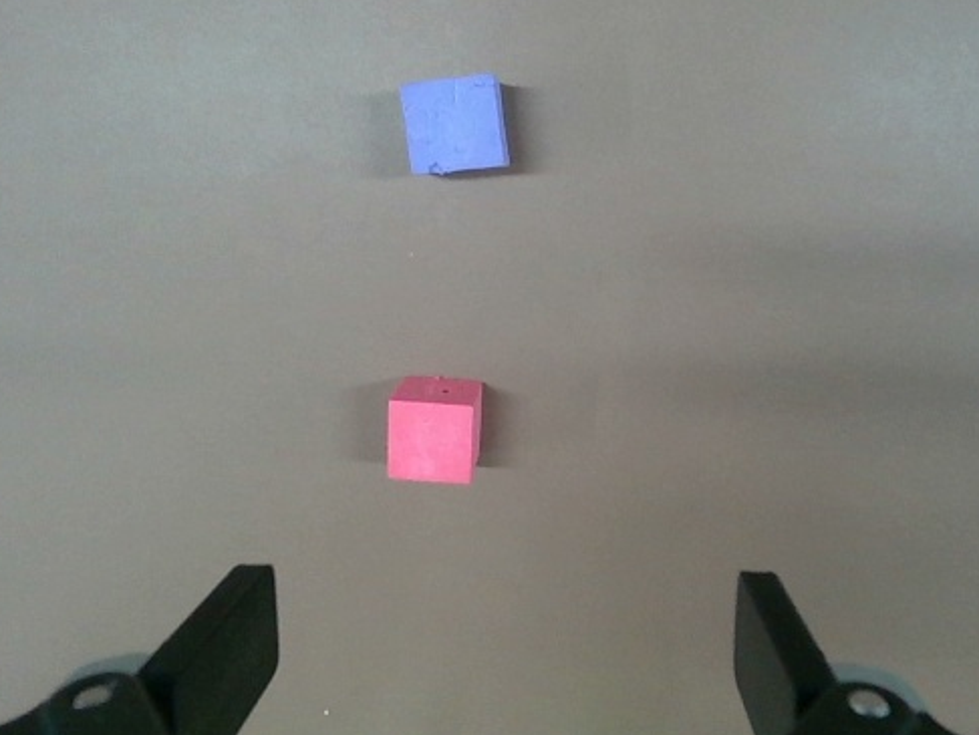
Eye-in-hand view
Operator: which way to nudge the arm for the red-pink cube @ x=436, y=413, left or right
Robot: Left.
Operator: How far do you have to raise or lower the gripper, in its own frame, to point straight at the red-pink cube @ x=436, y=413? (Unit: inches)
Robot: Down 1.4 in.
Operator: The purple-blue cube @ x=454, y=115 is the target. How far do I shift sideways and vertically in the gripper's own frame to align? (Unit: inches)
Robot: Left 2.2 in, then up 6.5 in.
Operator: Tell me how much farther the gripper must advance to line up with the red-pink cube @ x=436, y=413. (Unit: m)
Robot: 0.379 m.
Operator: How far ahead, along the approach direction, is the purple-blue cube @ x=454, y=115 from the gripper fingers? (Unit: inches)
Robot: 14.0 in.
